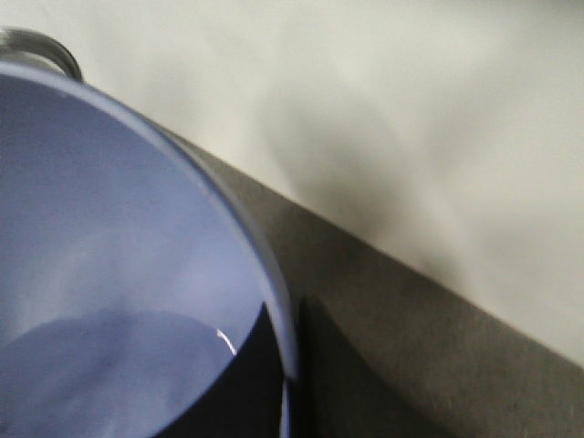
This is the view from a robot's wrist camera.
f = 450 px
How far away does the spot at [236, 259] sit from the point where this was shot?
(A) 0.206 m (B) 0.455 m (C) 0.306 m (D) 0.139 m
(D) 0.139 m
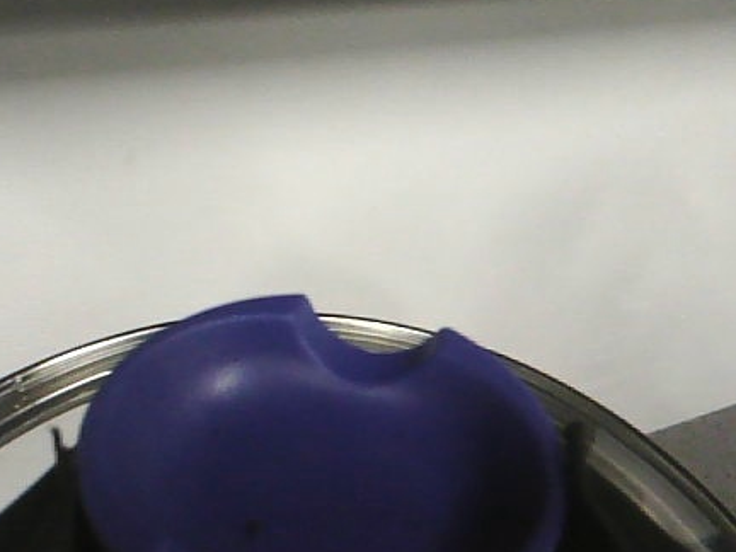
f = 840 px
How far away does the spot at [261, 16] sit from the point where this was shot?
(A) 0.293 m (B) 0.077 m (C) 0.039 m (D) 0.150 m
(A) 0.293 m
